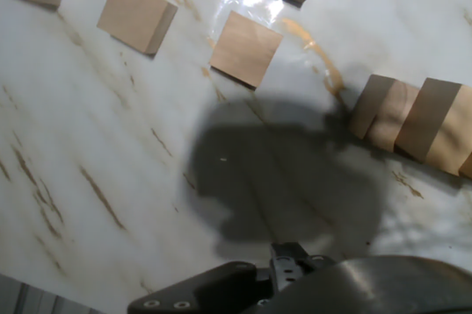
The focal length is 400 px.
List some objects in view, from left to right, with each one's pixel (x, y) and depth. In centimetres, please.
- wooden block: [142, 25], 34.5 cm
- wooden block: [244, 49], 34.9 cm
- wooden block: [379, 114], 33.9 cm

